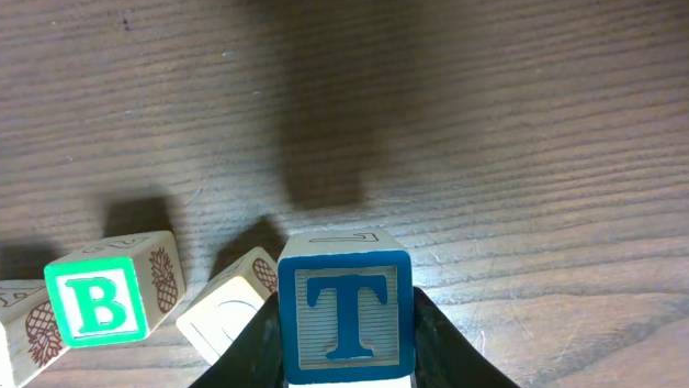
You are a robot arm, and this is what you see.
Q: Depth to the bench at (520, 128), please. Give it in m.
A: 0.137
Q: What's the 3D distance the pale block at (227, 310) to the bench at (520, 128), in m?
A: 0.126
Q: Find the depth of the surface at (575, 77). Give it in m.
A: 0.134
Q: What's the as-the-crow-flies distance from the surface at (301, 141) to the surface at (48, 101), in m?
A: 0.098
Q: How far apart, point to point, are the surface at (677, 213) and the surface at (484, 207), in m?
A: 0.078
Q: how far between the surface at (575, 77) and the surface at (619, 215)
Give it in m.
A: 0.058
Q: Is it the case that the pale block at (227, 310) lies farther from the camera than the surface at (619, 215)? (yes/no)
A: No
